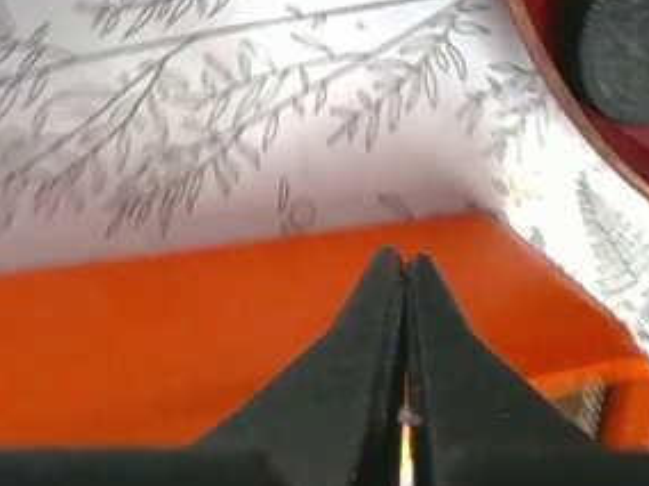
(1) Quick sanity check: pixel (147, 158) more than 44 centimetres out from the camera?
Solution: No.
(2) Tell me the distance between the camera and pixel (94, 199).
Solution: 18.5 centimetres.
(3) From the camera's viewpoint, is pixel (444, 398) closer in than pixel (225, 90)?
Solution: Yes.
(4) How far off is pixel (460, 67) from whoever took this picture?
Solution: 20.2 centimetres.
